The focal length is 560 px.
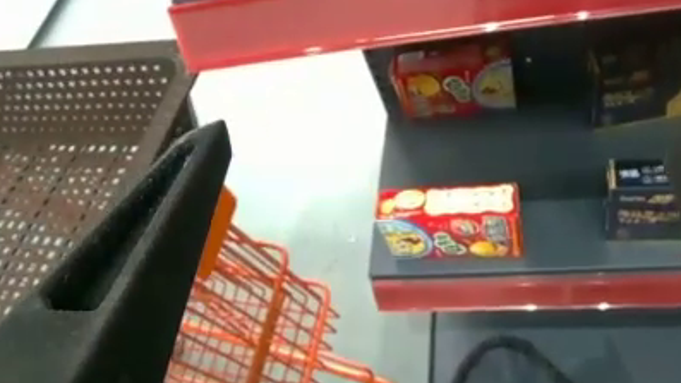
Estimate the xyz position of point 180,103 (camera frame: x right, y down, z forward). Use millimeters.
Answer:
(-112, -62, 409)

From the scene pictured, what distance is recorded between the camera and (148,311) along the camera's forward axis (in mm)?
92

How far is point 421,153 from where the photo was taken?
72.5cm

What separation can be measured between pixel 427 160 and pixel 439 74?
0.362 feet

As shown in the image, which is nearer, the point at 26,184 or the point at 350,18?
the point at 350,18

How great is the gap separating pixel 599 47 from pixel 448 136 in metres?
0.217

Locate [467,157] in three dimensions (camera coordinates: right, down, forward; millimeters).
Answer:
(161, -44, 699)

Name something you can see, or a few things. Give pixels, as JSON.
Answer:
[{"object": "cart", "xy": [283, 361]}]

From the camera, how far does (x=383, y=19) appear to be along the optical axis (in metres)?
0.317

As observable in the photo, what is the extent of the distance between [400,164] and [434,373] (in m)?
0.458

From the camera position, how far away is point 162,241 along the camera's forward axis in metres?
0.097

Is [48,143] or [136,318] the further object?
[48,143]

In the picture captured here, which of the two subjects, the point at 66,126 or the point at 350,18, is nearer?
the point at 350,18

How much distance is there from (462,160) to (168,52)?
387 millimetres

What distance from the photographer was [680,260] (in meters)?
0.563

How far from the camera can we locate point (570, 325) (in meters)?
0.959

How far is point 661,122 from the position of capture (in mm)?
625

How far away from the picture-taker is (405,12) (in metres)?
0.311
